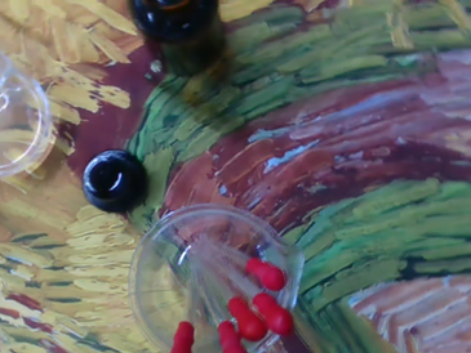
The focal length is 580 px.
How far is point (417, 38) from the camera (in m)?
0.405
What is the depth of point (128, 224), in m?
0.411
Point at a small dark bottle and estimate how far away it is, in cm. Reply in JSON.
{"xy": [180, 23], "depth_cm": 33.6}
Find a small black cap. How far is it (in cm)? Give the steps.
Position in the image: (114, 171)
Edges: (83, 181), (146, 181)
Apparent size = 146 − 83 = 63 px
Physical size ≈ 4.3 cm
Distance from the camera = focal length × physical size ÷ apparent size = 580 × 4.3 ÷ 63 = 39.6 cm
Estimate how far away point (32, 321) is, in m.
0.413
